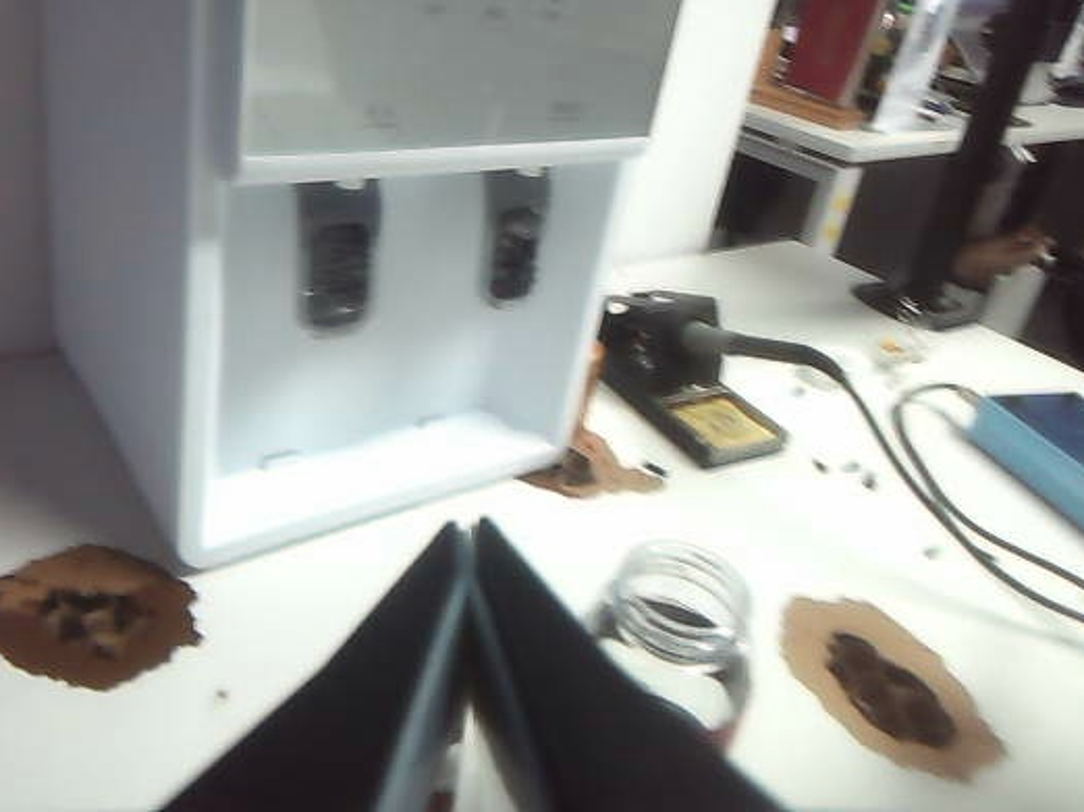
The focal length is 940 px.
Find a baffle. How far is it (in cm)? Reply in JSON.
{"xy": [337, 252], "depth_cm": 41.3}
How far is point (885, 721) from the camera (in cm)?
43.0
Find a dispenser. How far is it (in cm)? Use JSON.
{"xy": [408, 5], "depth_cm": 36.3}
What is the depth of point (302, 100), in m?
0.354
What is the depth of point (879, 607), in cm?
50.0
